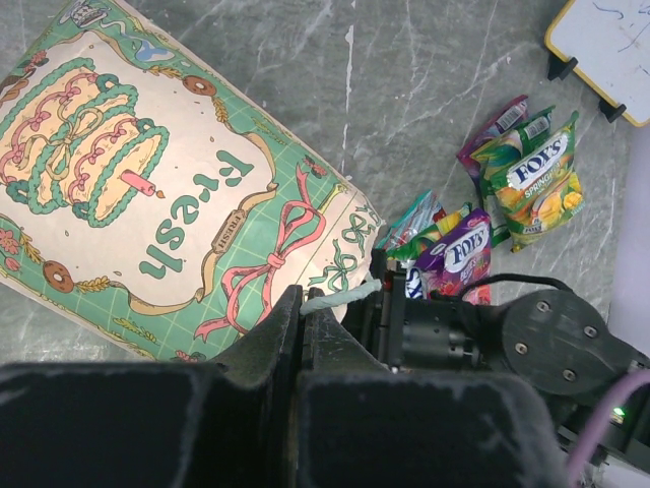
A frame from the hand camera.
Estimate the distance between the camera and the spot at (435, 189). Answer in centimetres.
Roughly 53.9 cm.
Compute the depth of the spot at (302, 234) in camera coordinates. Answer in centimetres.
Roughly 21.3 cm.
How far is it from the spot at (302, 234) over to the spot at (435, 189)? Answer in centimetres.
Roughly 37.1 cm.
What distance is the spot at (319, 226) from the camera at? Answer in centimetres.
Roughly 21.7 cm.
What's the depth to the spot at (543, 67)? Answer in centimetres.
Roughly 60.3 cm.
